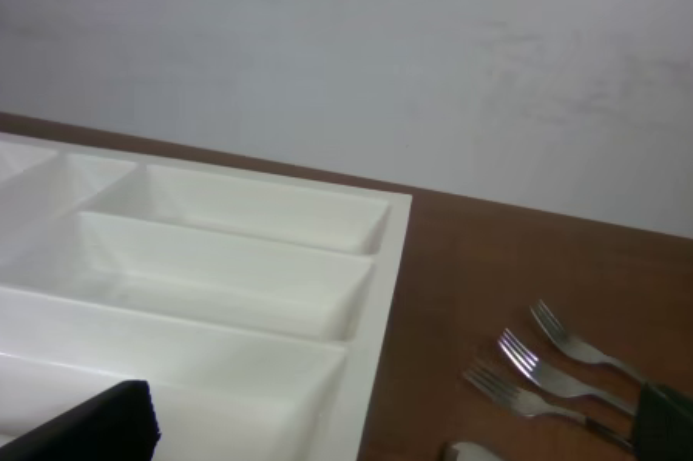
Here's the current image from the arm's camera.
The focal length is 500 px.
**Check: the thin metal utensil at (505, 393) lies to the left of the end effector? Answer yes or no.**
no

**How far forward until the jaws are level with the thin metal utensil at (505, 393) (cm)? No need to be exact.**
About 19 centimetres along the axis.

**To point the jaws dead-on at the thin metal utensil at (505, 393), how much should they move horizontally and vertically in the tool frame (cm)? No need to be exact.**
It's 8 centimetres right and 18 centimetres down.

